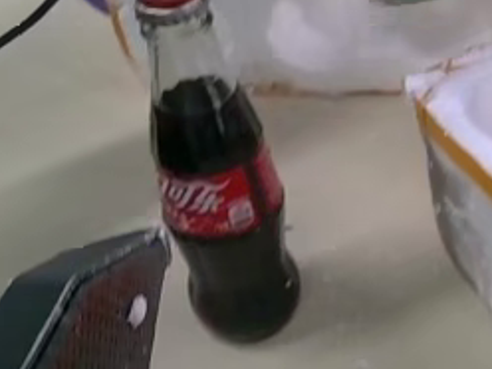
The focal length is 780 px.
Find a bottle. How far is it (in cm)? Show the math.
Pixel: (215, 171)
Edge pixels: (160, 170), (267, 150)
Apparent size = √((267 - 160)² + (170 - 150)²) = 109 px
True size ≈ 4.5 cm
Depth = focal length × true size / apparent size = 780 × 4.5 / 109 = 32.2 cm
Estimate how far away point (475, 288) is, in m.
0.391
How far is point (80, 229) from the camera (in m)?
0.454
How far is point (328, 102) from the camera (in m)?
0.524
